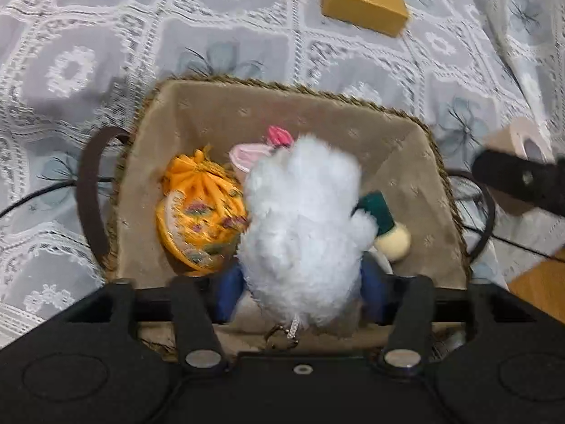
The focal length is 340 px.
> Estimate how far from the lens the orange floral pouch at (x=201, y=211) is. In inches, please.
Roughly 8 in.
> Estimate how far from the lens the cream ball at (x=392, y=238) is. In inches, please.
Roughly 10 in.
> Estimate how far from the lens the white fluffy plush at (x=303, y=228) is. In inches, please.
Roughly 5 in.
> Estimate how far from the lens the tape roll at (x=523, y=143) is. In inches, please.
Roughly 6 in.
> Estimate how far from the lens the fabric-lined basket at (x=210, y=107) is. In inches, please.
Roughly 9 in.
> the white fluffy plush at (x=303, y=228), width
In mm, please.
Roughly 53 mm.
